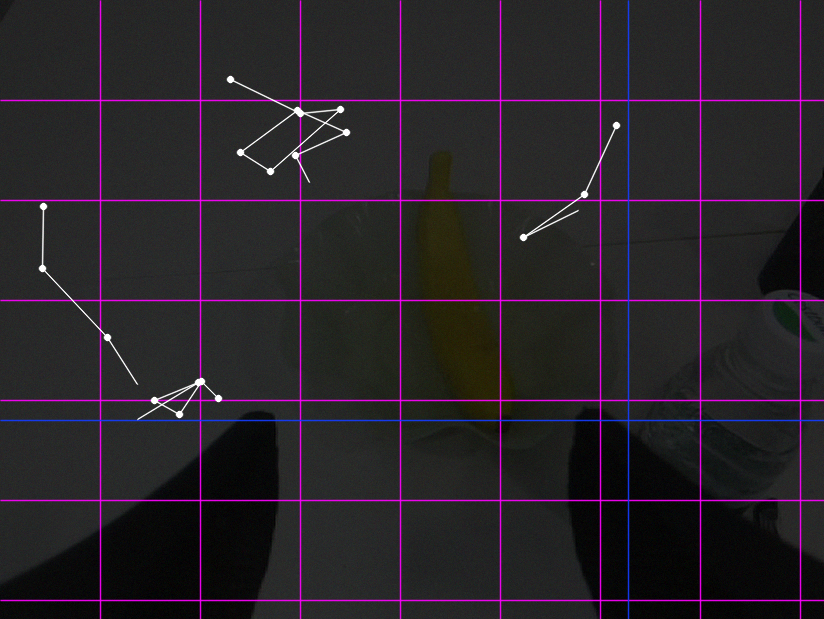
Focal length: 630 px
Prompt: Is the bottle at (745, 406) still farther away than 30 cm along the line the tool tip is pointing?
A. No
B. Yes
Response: A. No

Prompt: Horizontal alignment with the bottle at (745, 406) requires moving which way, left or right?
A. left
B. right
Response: B. right

